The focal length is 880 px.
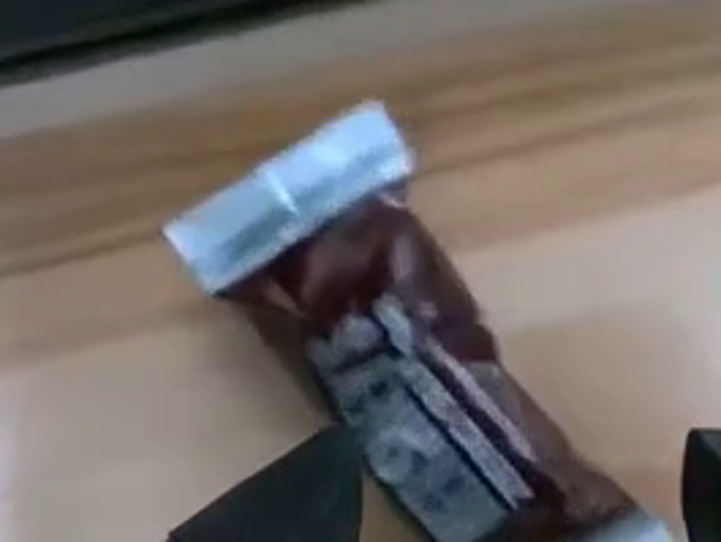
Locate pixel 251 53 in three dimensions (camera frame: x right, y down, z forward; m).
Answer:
(-0.014, -0.029, 0.124)

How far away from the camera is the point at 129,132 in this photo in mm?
125

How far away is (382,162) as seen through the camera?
4.50 inches

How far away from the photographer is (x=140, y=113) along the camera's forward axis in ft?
0.408

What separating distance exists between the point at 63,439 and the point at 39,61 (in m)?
0.051

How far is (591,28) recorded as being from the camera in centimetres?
12.5

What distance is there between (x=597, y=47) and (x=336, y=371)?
0.059 meters

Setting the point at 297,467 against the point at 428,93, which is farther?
the point at 428,93

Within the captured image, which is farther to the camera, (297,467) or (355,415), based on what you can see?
(355,415)

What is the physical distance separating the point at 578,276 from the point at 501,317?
13 millimetres

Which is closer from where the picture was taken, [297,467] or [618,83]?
[297,467]

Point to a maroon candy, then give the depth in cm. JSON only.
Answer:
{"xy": [420, 428], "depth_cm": 11.2}

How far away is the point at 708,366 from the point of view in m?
0.126

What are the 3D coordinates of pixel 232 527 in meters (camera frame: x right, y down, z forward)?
(-0.011, 0.022, 0.076)

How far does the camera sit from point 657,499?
0.126 m

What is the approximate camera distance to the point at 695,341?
0.414 ft

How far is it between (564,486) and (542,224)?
3.7 centimetres

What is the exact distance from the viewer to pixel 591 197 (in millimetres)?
126
